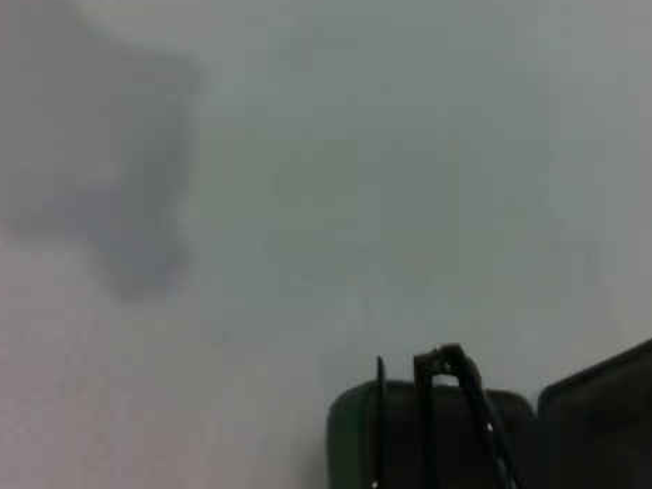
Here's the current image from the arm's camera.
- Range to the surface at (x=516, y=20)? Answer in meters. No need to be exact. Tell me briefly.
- Roughly 0.31 m.
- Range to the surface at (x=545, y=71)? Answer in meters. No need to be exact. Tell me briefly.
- Roughly 0.31 m.
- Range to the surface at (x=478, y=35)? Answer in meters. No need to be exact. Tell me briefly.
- Roughly 0.30 m.
